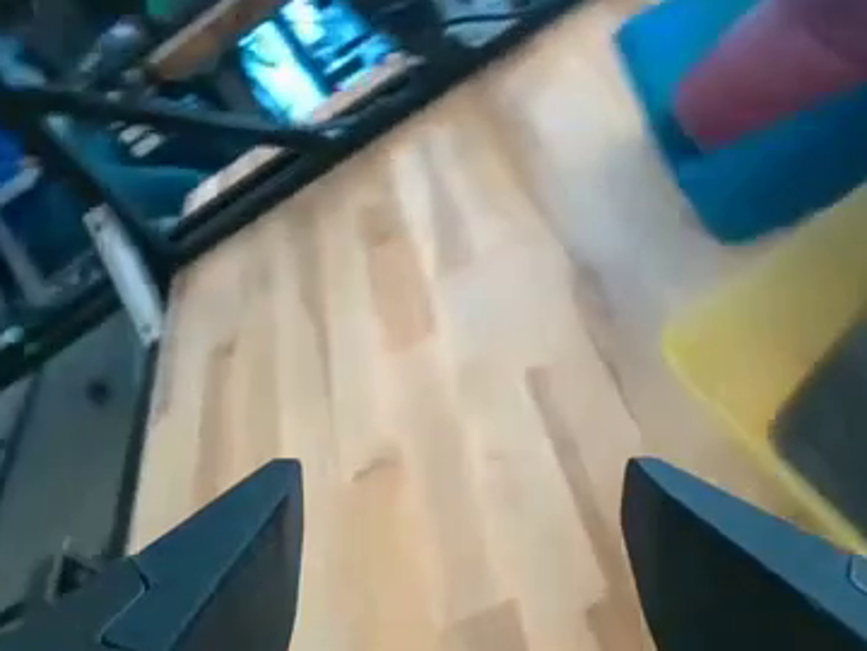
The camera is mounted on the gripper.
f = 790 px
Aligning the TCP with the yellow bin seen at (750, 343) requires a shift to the right.
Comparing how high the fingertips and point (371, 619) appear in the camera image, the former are higher.
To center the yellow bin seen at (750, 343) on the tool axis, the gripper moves 15.7 cm right and 6.5 cm down.
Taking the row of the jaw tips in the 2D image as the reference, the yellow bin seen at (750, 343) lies above it.
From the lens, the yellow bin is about 38.3 cm away.
